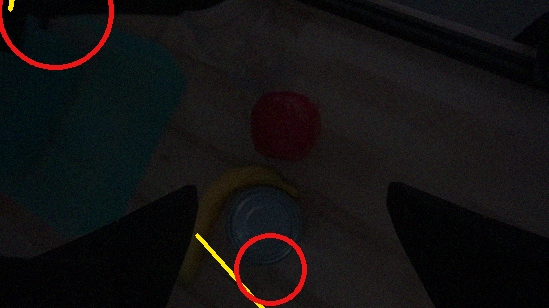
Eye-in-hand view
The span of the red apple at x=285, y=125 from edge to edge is 74 millimeters.
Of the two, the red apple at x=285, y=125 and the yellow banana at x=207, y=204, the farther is the yellow banana.
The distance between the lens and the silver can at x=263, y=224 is 312 millimeters.
